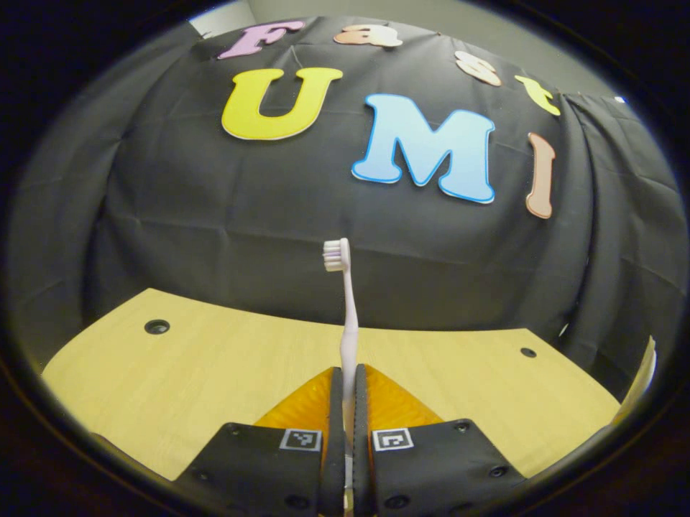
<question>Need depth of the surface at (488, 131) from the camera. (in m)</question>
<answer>roughly 0.554 meters</answer>
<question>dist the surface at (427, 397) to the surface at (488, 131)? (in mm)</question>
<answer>roughly 869 millimeters</answer>
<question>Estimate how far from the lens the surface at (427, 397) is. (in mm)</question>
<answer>roughly 295 millimeters</answer>
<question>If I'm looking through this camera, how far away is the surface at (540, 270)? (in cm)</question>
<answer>roughly 58.6 centimeters</answer>
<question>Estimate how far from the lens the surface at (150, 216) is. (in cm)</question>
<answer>roughly 50.3 centimeters</answer>
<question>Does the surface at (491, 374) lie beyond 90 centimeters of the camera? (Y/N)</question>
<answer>N</answer>
